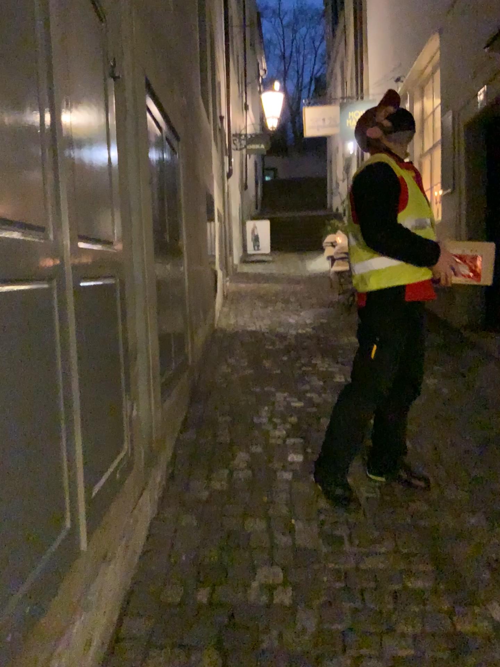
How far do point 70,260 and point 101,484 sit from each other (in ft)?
2.15

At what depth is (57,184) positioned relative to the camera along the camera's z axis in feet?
4.34

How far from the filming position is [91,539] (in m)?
1.50

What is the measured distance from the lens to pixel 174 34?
392 centimetres

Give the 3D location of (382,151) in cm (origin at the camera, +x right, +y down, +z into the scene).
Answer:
(57, -75, 237)

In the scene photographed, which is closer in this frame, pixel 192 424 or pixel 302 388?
pixel 192 424

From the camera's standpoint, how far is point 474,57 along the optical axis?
3.90 metres

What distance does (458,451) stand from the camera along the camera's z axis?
9.64 ft

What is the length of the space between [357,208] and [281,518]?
4.28ft

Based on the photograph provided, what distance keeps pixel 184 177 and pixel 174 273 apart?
27.7 inches

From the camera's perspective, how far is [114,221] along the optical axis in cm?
182

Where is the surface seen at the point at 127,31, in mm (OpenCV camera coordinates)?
(-486, -1181, 2227)

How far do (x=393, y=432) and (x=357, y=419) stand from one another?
1.03 ft

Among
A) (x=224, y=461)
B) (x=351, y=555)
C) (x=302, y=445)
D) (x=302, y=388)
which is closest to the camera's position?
(x=351, y=555)

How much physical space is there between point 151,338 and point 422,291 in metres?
1.18

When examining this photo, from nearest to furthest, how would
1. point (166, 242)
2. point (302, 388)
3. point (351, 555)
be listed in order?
point (351, 555), point (166, 242), point (302, 388)

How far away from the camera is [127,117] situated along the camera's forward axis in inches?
87.0

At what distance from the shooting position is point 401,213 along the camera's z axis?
2299 mm

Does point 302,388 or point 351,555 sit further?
point 302,388

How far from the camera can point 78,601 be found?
1.40 m

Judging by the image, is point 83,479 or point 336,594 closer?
point 83,479

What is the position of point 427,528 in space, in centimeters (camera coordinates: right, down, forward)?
(71, 81, 222)

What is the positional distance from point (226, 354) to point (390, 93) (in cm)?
273
